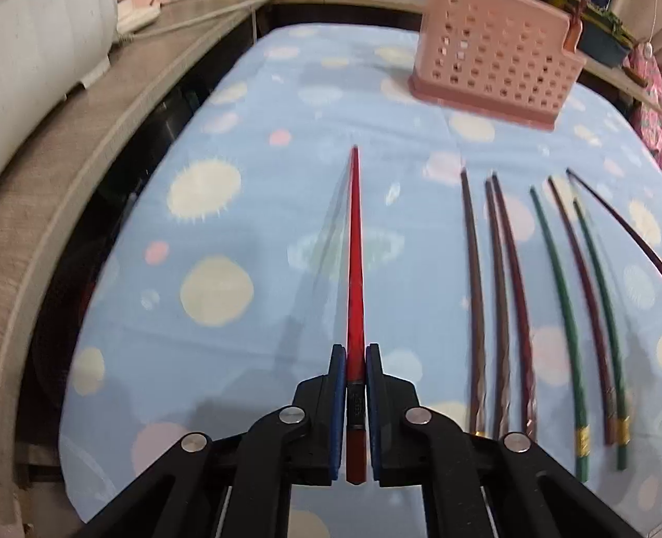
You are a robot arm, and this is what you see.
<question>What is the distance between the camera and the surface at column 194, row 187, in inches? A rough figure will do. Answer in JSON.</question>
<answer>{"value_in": 9}</answer>
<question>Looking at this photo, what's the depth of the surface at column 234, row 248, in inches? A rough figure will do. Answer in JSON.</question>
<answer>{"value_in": 8}</answer>
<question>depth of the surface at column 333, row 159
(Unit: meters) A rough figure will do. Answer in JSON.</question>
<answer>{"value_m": 0.25}</answer>
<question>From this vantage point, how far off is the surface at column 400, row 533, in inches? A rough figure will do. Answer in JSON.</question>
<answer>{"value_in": 5}</answer>
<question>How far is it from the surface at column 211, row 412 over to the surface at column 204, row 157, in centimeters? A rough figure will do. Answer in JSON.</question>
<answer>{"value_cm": 20}</answer>
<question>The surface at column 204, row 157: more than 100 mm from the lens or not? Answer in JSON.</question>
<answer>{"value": true}</answer>
